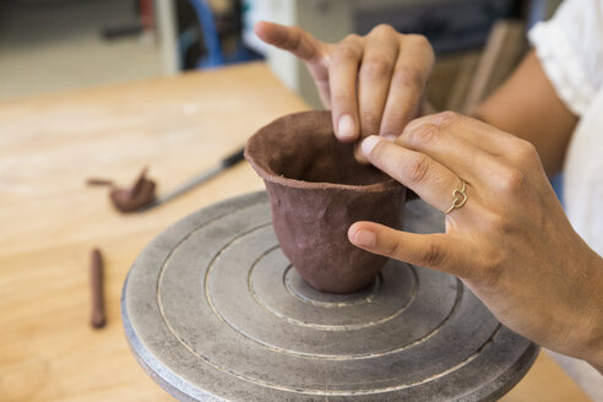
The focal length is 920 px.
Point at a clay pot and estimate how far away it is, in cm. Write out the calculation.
Position in the image: (322, 199)
Edge pixels: (283, 117), (363, 287)
Size in pixels = sqrt((363 - 283)**2 + (287 - 117)**2) = 188 px
Real size ~ 10.4 cm
Depth = focal length * real size / size in pixels = 920 * 10.4 / 188 = 50.9 cm
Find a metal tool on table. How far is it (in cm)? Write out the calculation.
Position in the image: (196, 180)
Edge pixels: (139, 211), (244, 151)
Size in pixels = sqrt((244 - 139)**2 + (211 - 151)**2) = 121 px
Real size ~ 10.0 cm
Depth = focal length * real size / size in pixels = 920 * 10.0 / 121 = 76.0 cm
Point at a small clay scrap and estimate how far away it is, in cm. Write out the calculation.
Position in the image: (97, 291)
Edge pixels: (96, 249), (97, 329)
Size in pixels = sqrt((97 - 96)**2 + (329 - 249)**2) = 80 px
Real size ~ 5.3 cm
Depth = focal length * real size / size in pixels = 920 * 5.3 / 80 = 61.0 cm
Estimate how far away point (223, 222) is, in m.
0.587
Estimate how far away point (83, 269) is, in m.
0.643
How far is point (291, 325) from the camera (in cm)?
50.5
